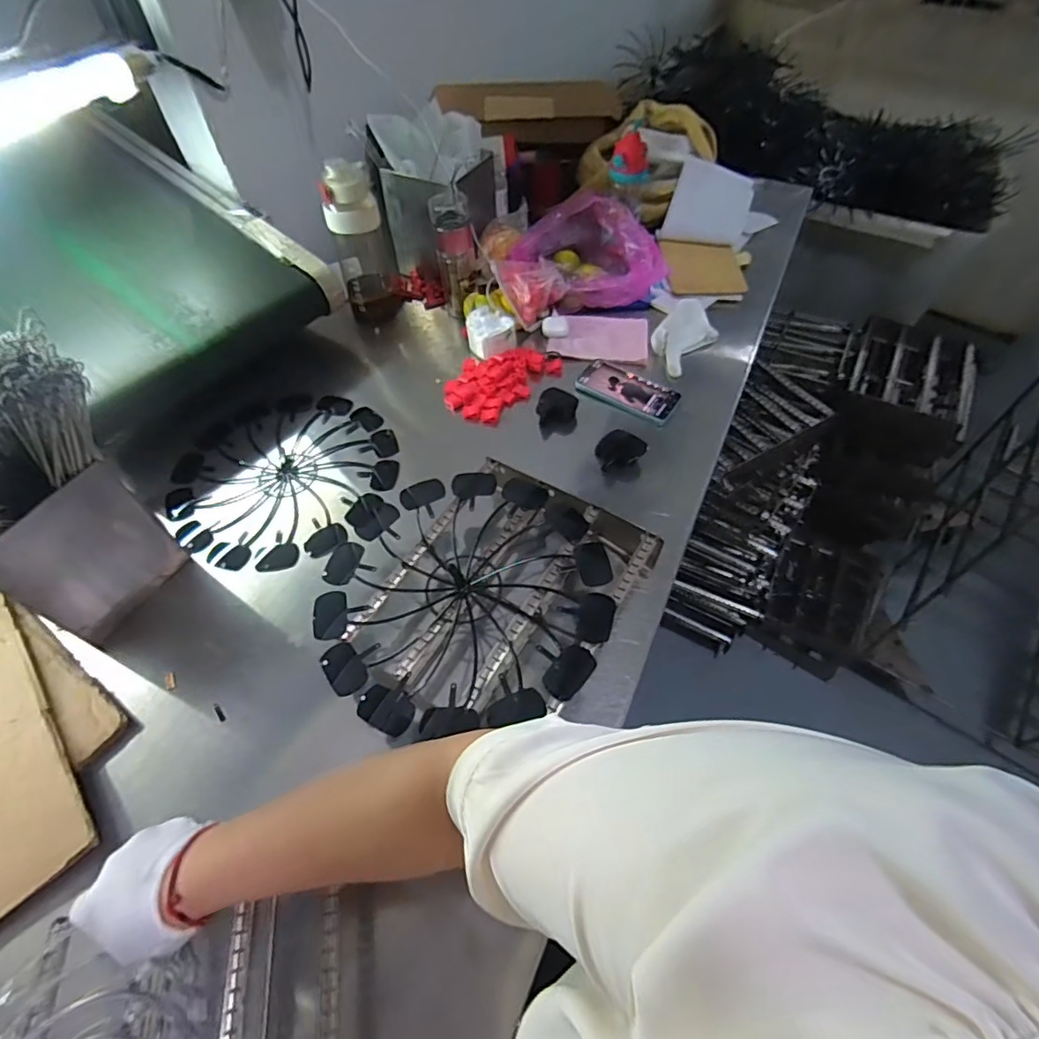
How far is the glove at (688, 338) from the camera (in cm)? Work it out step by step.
Edge pixels: (702, 302), (653, 352)
Real size: about 12.4 cm
Size in the image = sqrt((702 - 653)^2 + (352 - 302)^2) = 70 px
Focal length: about 540 px
Distance = focal length * real size / size in the image = 540 * 12.4 / 70 = 95.7 cm
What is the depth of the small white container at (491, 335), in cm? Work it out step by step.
Edge pixels: (487, 305), (487, 359)
Real size: about 9.5 cm
Size in the image = 359 - 305 = 54 px
Distance = focal length * real size / size in the image = 540 * 9.5 / 54 = 95.0 cm
